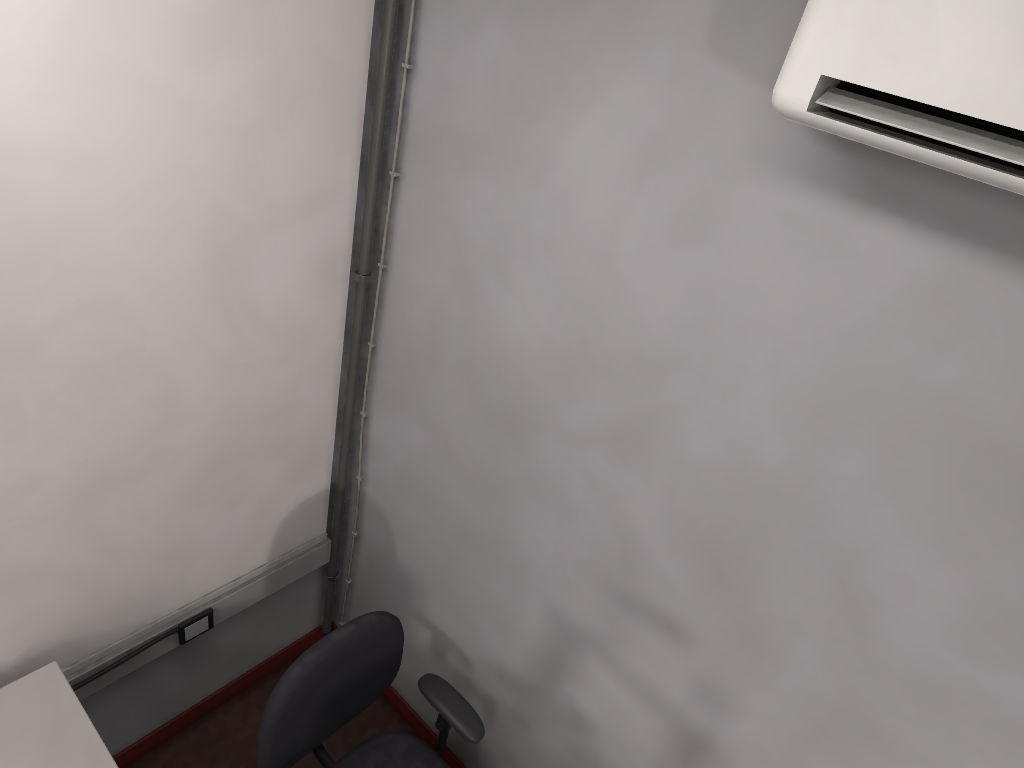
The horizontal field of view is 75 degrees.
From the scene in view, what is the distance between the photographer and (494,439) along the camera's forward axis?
1.70 m

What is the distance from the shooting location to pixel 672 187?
47.15 inches

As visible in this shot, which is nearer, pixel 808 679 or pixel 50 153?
pixel 50 153

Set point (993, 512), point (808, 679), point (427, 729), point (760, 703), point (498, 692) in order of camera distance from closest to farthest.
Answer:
point (993, 512) < point (808, 679) < point (760, 703) < point (498, 692) < point (427, 729)

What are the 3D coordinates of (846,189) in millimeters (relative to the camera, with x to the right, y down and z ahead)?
(513, -298, 1016)

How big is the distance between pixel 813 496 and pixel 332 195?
1258 mm

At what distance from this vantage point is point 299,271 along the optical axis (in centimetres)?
165.9

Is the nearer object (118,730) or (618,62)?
(618,62)

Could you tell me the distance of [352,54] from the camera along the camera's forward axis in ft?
4.82

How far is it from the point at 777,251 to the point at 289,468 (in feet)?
4.93

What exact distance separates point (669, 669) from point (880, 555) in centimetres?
60.1

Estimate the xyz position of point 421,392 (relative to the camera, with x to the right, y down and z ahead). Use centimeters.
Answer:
(-25.2, 2.4, 184.6)

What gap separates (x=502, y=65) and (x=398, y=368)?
2.816 feet

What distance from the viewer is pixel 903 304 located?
1.01m

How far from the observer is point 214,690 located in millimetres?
2298

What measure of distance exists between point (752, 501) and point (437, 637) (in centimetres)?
127.9

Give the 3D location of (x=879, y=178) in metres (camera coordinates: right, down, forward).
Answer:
(0.545, -0.305, 0.983)

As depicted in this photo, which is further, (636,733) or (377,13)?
(636,733)

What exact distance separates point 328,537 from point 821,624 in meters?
1.66

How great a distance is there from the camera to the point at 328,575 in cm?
240.6

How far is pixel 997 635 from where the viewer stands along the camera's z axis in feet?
3.46

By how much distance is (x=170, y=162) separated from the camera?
1.29 meters

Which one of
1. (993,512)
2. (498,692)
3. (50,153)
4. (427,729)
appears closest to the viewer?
(993,512)
